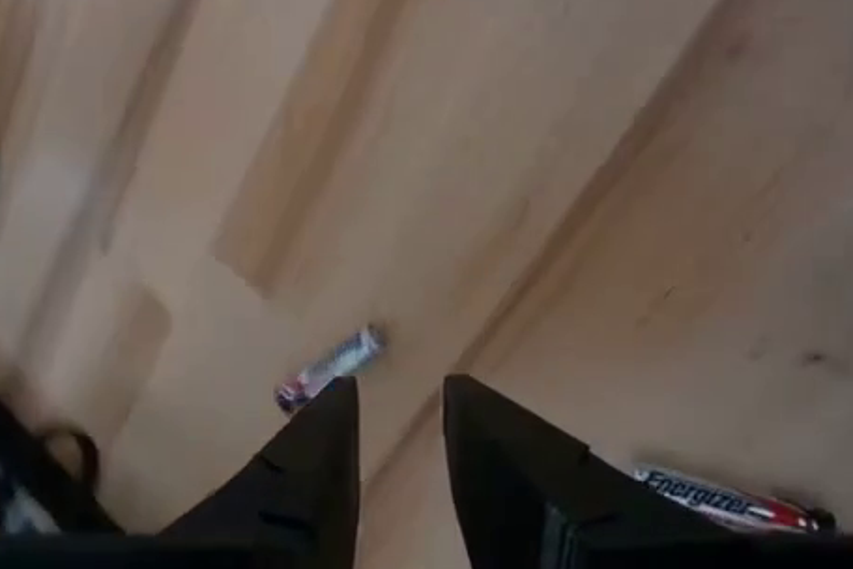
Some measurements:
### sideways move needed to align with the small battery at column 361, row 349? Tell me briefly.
Approximately 0.003 m left.

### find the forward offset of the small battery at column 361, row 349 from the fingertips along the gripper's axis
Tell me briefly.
Approx. 0.080 m.

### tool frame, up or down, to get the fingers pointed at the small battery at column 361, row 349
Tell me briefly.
It's down.

